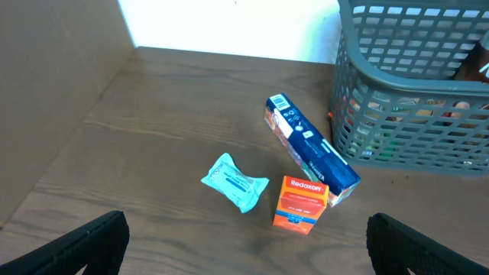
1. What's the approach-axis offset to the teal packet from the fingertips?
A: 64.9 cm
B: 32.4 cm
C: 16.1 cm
B
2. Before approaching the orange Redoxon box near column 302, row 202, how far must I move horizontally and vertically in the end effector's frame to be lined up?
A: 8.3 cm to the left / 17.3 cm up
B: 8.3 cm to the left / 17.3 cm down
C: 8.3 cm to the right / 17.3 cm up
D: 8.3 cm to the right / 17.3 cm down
D
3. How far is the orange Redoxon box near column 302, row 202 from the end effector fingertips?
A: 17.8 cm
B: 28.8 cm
B
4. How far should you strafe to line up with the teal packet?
0.9 cm to the left
